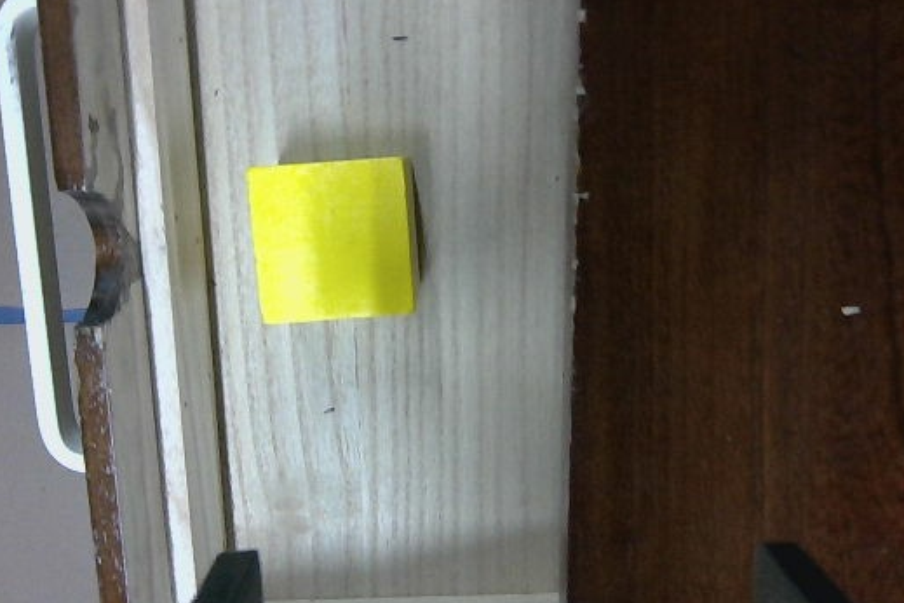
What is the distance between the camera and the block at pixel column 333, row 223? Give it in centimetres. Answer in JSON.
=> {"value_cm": 25.0}
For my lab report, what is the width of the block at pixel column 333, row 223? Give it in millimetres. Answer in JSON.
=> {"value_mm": 50}
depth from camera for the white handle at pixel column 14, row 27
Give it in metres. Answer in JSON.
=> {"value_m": 0.258}
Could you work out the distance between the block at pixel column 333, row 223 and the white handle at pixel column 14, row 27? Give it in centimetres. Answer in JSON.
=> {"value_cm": 12.1}
